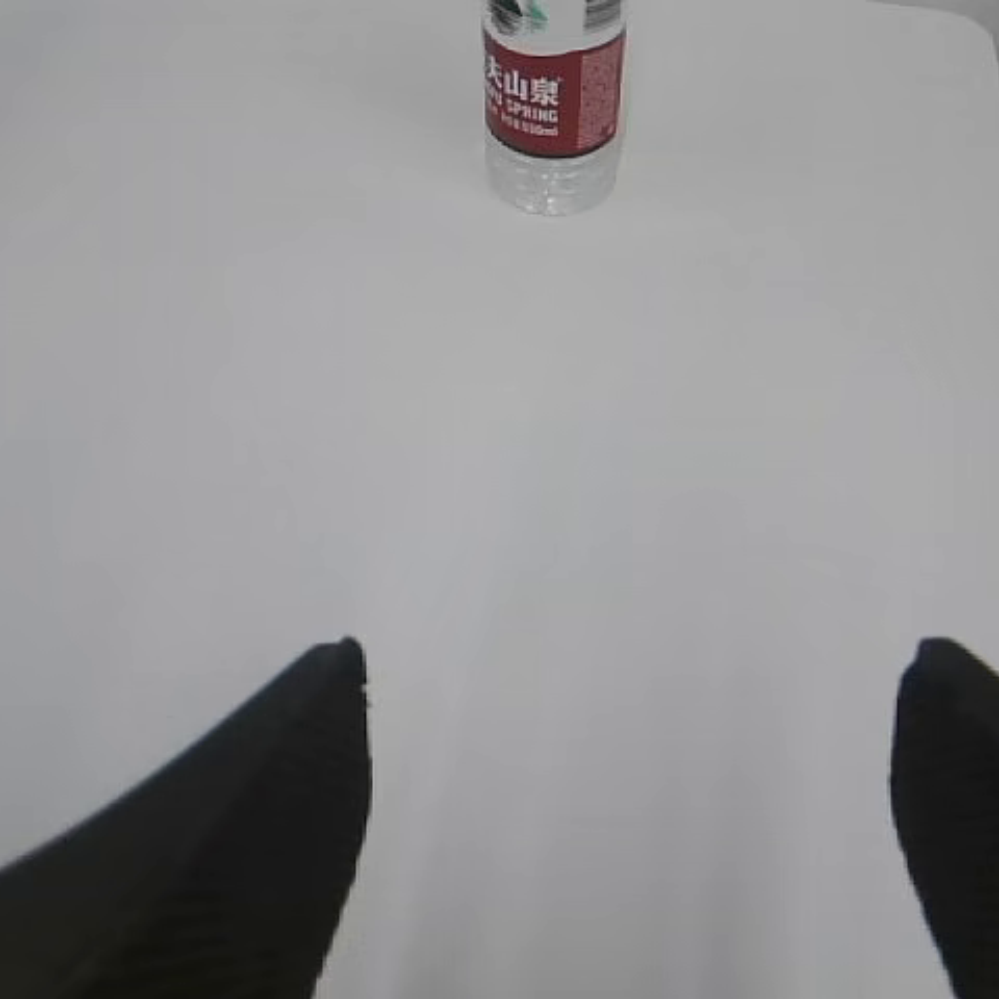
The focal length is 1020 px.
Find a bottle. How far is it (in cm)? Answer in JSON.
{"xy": [554, 107], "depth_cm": 44.3}
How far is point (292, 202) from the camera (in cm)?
47.9
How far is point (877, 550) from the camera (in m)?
0.388
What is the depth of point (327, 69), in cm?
54.2
